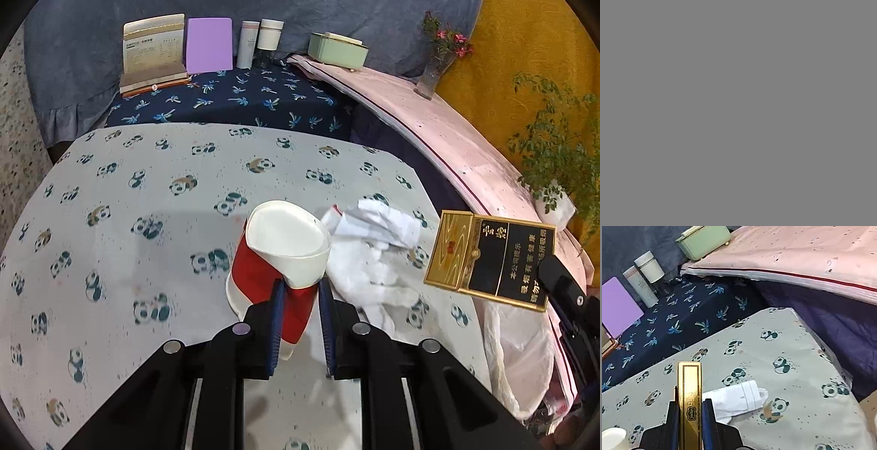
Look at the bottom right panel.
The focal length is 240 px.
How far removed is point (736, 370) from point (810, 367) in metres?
0.111

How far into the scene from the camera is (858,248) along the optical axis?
1.301 ft

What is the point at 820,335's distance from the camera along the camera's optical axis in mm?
736

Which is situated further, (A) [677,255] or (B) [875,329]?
(A) [677,255]

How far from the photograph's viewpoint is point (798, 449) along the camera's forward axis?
0.698 feet

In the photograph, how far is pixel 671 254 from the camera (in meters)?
0.946

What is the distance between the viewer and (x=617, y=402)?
1.418 ft

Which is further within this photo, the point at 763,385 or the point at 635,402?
the point at 635,402

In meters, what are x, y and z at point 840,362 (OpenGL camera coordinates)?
(0.332, -0.073, -0.719)

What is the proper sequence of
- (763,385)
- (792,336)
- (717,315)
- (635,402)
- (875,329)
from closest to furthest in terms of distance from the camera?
(763,385) < (792,336) < (635,402) < (875,329) < (717,315)

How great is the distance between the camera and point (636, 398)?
41.1 centimetres

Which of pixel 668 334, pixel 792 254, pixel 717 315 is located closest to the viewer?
pixel 792 254

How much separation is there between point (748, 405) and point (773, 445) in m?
0.056

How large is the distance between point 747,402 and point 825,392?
9.2cm

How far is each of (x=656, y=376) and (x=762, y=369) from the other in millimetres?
225

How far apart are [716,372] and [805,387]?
0.151 meters

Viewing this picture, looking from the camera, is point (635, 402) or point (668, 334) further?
point (668, 334)

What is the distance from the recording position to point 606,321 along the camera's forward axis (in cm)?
84.3

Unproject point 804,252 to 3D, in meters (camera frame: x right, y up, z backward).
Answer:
(0.140, 0.174, -0.455)

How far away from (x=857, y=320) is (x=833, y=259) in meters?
0.248

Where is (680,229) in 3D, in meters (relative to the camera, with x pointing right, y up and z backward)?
(-0.232, 0.471, -0.915)

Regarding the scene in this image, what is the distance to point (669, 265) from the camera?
96.1cm

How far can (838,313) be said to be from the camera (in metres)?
0.612
